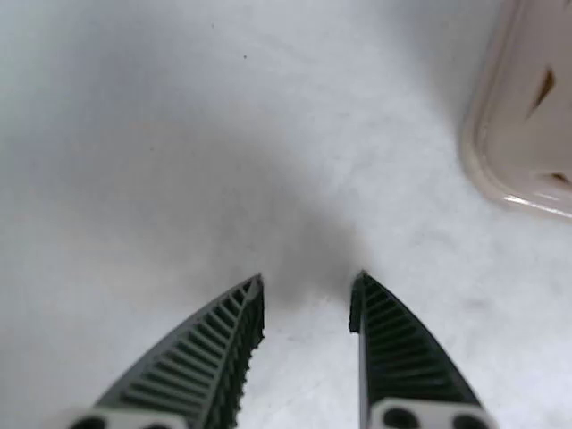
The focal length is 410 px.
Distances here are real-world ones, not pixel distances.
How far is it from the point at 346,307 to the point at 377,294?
2.4cm

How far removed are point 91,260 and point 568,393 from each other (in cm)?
16.8

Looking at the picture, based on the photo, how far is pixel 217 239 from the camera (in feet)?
0.44

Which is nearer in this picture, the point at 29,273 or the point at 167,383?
the point at 167,383

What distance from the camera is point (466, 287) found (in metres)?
0.13

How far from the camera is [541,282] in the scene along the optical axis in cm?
13.4

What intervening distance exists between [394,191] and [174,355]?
82 millimetres

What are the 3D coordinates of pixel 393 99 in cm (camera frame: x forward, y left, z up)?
(12.6, -3.6, 3.4)

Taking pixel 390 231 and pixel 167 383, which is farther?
pixel 390 231

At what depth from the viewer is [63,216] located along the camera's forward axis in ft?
0.44

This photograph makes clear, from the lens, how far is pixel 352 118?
5.01 inches

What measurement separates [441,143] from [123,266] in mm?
110

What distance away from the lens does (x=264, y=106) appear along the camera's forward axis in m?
0.13

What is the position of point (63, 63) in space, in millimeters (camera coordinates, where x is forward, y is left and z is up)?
(126, 66, 45)

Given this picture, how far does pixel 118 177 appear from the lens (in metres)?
0.13

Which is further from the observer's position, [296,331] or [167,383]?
[296,331]

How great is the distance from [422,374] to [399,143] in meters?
0.07

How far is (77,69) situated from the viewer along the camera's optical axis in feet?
0.41

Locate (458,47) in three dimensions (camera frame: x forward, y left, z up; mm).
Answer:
(124, -55, 49)

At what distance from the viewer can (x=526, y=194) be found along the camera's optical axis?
11.7 centimetres

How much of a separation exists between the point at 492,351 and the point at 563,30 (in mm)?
100
